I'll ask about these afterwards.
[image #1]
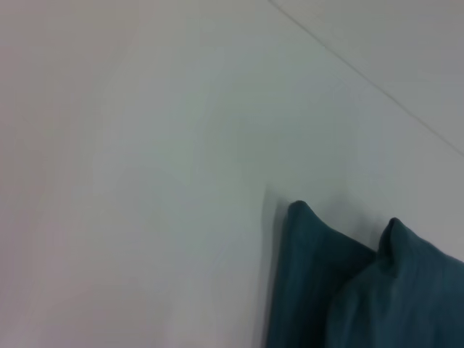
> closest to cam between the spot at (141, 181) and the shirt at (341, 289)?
The spot at (141, 181).
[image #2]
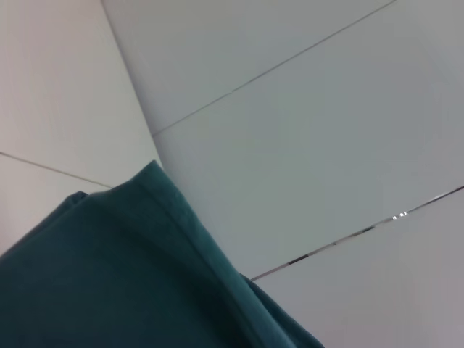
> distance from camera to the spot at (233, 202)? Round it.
92 centimetres.
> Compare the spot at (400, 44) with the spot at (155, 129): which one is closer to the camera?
The spot at (400, 44).
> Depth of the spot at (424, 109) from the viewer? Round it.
83 centimetres.
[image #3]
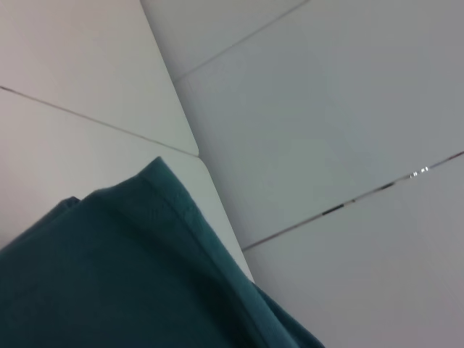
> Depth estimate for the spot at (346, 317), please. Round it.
79 centimetres.
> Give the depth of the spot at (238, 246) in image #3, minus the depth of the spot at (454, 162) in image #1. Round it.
45 centimetres.
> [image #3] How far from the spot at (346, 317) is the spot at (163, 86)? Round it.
55 centimetres.
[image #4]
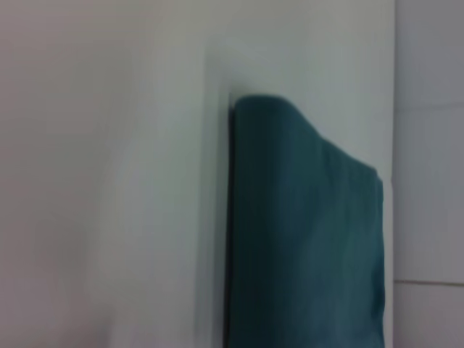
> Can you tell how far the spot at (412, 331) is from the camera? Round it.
84 centimetres.
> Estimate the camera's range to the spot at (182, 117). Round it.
23 centimetres.
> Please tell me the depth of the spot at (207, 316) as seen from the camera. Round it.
24 centimetres.
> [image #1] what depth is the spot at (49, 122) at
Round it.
18 centimetres.
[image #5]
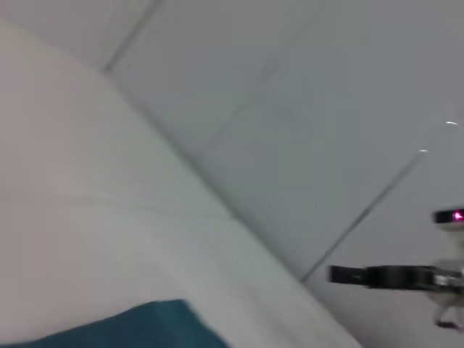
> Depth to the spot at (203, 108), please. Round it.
112 centimetres.
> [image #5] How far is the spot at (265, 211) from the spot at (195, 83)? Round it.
38 centimetres.
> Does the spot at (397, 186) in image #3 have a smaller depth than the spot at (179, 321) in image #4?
No.
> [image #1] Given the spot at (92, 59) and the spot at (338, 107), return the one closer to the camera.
The spot at (92, 59).
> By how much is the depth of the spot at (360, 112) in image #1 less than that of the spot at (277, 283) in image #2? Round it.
55 centimetres.
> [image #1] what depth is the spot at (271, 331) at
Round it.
21 centimetres.
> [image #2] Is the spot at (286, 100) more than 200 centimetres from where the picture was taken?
No.
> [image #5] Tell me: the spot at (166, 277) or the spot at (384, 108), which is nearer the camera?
The spot at (166, 277).
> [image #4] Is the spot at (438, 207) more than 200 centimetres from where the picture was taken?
No.
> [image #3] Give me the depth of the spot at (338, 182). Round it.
80 centimetres.
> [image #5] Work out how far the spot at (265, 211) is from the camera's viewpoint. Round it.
101 centimetres.
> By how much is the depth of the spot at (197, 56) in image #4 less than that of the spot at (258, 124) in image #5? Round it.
80 centimetres.
